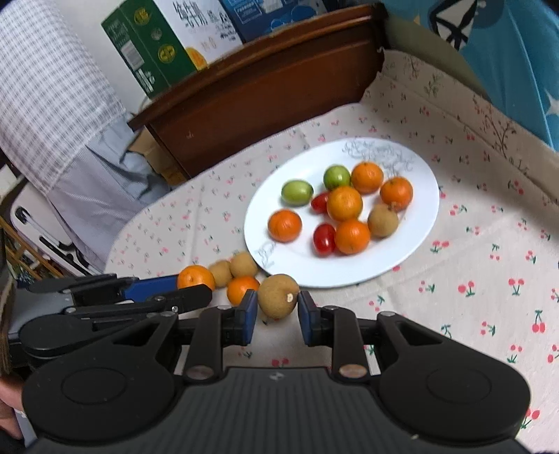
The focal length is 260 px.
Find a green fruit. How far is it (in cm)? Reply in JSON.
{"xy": [297, 192], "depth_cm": 27.1}
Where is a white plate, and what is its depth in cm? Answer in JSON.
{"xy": [293, 259], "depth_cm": 23.3}
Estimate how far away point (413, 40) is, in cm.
23.0
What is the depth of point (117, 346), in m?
0.06
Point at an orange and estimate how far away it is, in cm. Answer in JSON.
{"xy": [344, 204], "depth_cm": 22.3}
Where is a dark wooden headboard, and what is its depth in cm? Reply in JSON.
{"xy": [290, 76], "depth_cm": 36.8}
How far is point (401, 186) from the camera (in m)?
0.21
